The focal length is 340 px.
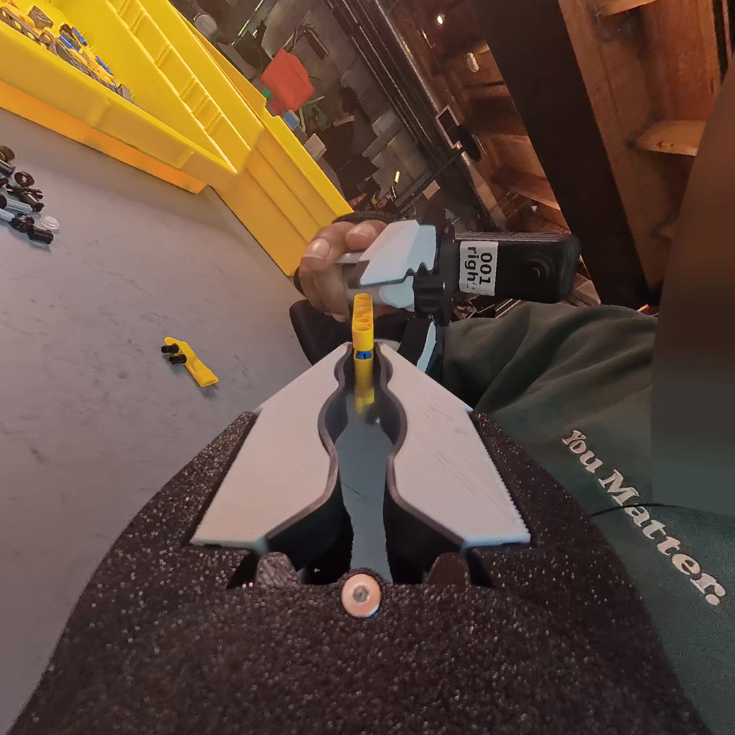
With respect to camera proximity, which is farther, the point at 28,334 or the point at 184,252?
the point at 184,252

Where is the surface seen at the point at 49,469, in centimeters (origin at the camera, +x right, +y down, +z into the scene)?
(-11.9, 3.9, 12.6)

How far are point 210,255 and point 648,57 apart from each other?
4644mm

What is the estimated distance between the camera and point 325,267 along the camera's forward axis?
0.213 metres

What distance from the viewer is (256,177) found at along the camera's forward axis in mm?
416

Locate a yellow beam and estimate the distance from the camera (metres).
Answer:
(363, 326), 0.124 metres

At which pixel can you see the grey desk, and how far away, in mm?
(97, 304), 191 mm

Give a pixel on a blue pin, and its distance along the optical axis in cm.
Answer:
[363, 355], 12.8 cm

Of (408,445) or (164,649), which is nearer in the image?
(164,649)

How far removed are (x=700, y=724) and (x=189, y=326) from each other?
27.0 centimetres

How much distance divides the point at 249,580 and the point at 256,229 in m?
0.454

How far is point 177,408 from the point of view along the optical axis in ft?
0.616

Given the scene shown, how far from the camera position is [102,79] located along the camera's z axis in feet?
1.162

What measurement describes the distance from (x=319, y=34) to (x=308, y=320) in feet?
19.147

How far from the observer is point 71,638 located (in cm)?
5.2

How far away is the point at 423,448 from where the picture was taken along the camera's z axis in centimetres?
8.3

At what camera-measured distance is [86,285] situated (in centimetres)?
19.3

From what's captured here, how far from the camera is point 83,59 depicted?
354 millimetres

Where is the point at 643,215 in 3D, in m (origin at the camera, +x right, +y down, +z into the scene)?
(3.110, -1.698, 3.878)

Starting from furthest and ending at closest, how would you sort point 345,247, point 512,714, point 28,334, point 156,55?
1. point 156,55
2. point 345,247
3. point 28,334
4. point 512,714
